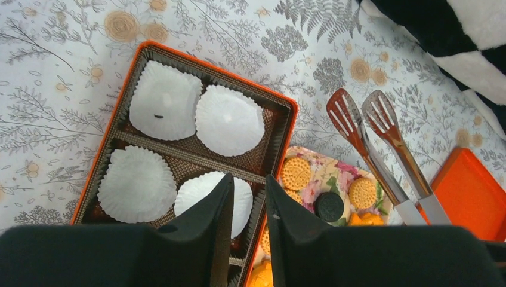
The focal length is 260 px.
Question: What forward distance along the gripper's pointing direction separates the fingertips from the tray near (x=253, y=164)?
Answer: 13.0 centimetres

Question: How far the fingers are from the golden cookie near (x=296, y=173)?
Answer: 23.0 centimetres

